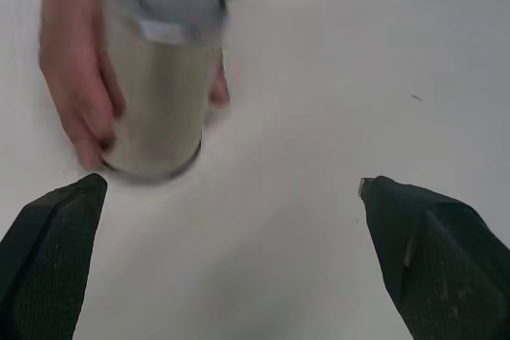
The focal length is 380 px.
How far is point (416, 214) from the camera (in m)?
0.07
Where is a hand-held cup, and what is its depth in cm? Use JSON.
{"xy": [157, 88], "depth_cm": 15.2}
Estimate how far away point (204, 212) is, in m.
0.19
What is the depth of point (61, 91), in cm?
17.0
